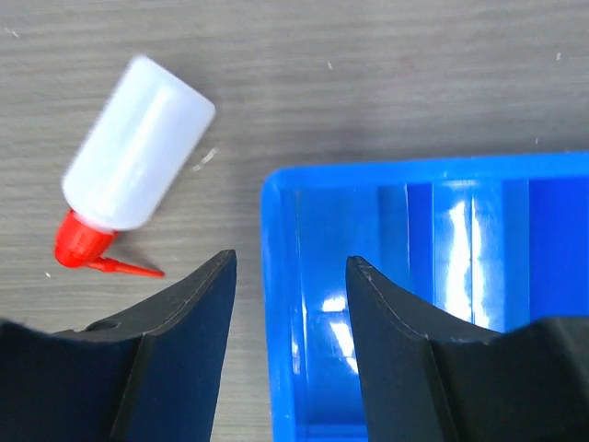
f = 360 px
Query: If the wrist turned the camera toward the red cap at (80, 244), would it be turning right or left?
Result: Left
Query: Which direction of camera yaw, right or left, would take the red cap at (80, 244) farther from the middle of the image?
Result: Right
